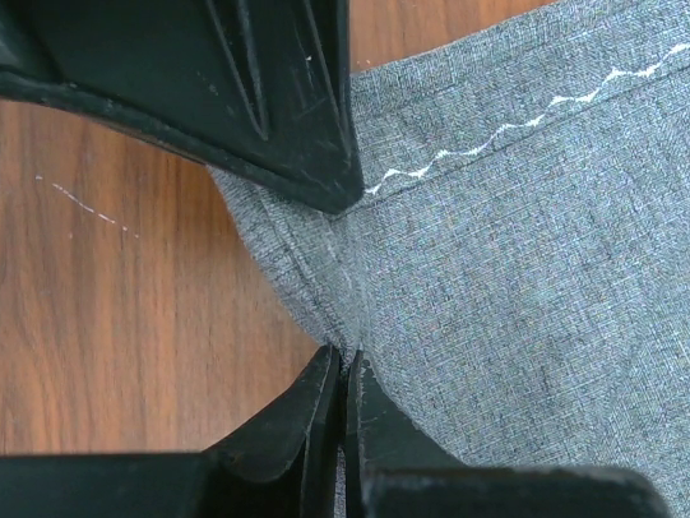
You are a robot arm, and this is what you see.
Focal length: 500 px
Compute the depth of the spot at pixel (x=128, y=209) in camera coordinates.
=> About 18.7 cm
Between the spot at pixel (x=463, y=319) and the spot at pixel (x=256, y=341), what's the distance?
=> About 7.4 cm
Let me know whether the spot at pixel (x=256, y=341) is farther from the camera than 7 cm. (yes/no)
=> Yes
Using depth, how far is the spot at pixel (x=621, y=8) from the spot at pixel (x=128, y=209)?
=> About 19.2 cm
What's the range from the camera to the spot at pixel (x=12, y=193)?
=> About 19.0 cm
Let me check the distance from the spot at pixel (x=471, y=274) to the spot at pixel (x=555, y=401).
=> About 5.3 cm
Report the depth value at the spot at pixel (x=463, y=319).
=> About 17.0 cm
